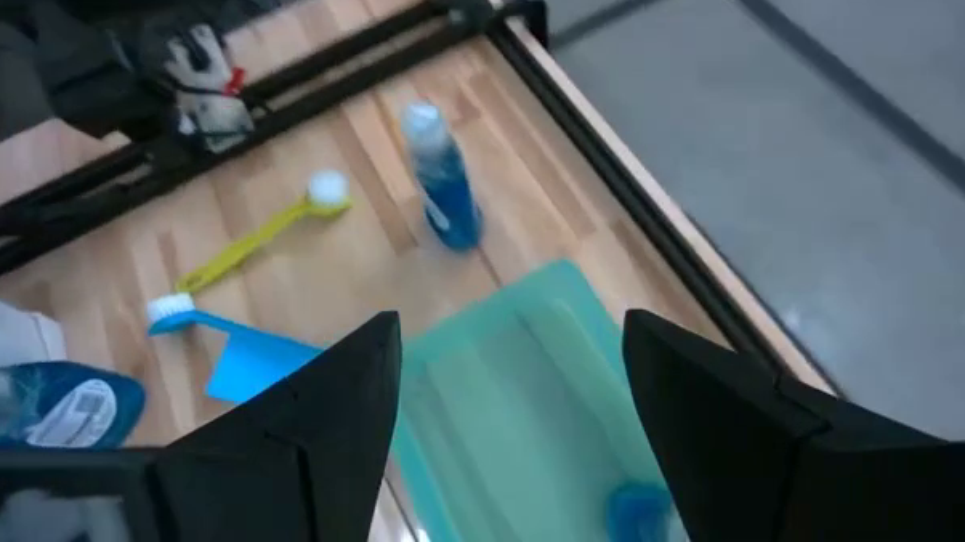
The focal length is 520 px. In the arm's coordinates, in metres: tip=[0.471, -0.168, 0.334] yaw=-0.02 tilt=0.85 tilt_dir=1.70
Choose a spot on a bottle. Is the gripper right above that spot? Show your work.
Bottle: at (454, 220)
Where the gripper would land: (561, 472)
Gap right in the image ≈ -0.075 m
Gap up in the image ≈ 0.192 m
Image right, in the arm's axes = (cos(yaw), sin(yaw)) = (cos(-0.02), sin(-0.02)) = (1.000, -0.020)
Image up, in the arm's axes = (-sin(yaw), cos(yaw)) = (0.020, 1.000)
Move = gap right × image right + gap up × image up = -0.075 × (1.000, -0.020) + 0.192 × (0.020, 1.000) = (-0.071, 0.194) m
Target = tip + move = (0.471, -0.168) + (-0.071, 0.194) = (0.400, 0.026) m
Length of the move = √((-0.071)² + 0.194²) = 0.207 m
Lined up (within 0.02 m)? 0.207 ≥ 0.02, so no
